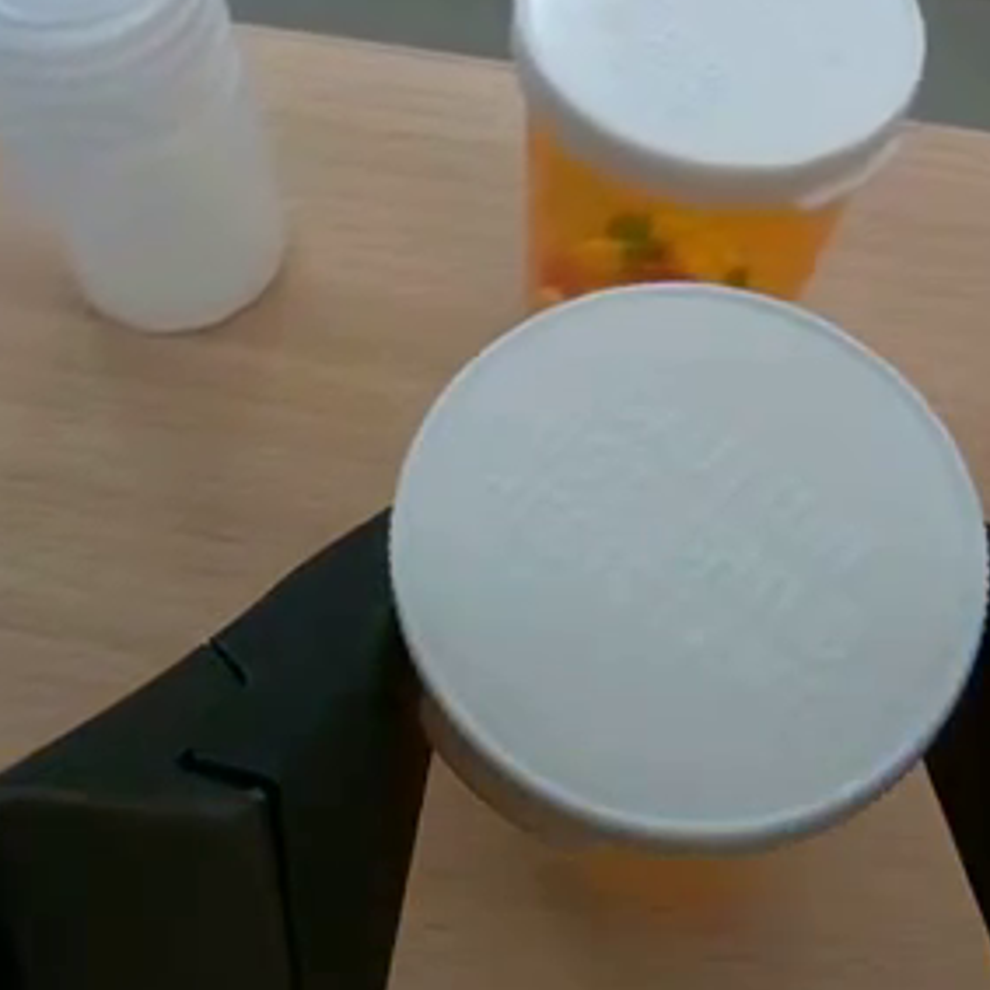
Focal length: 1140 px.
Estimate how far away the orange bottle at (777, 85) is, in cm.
11.8
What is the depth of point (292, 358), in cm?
17.2
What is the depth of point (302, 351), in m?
0.173
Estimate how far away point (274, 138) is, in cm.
19.3
